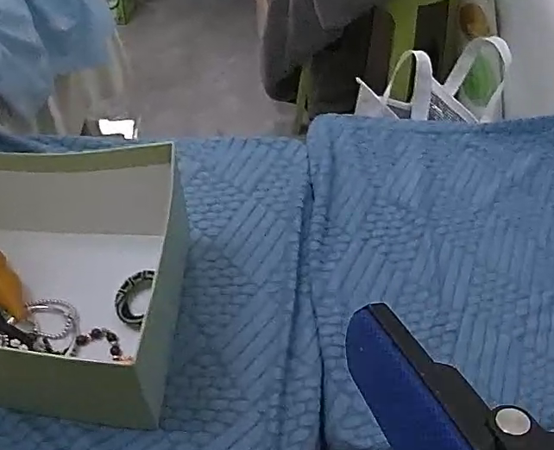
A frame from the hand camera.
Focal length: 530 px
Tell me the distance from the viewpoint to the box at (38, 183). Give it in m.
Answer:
0.387
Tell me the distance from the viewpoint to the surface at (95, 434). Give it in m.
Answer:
0.332
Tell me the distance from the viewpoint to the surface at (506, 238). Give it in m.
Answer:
0.474
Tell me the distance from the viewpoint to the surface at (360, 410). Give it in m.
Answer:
0.357
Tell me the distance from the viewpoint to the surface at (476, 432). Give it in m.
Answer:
0.080
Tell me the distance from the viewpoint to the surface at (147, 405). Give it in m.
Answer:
0.299
